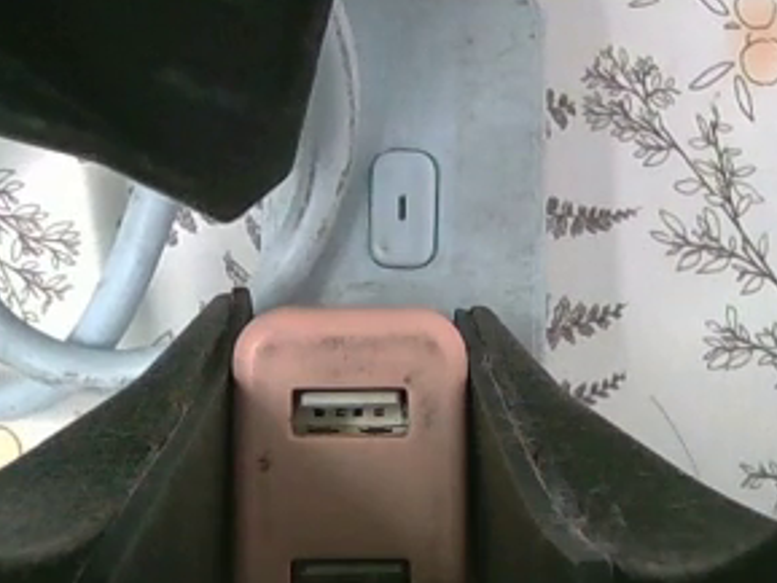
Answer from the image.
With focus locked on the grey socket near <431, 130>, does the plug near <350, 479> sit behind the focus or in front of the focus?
in front of the focus
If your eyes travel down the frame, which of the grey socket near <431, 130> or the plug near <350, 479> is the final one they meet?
the plug
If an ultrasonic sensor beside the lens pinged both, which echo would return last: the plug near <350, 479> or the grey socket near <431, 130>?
the grey socket
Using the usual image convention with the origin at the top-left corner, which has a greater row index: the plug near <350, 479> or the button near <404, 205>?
the plug
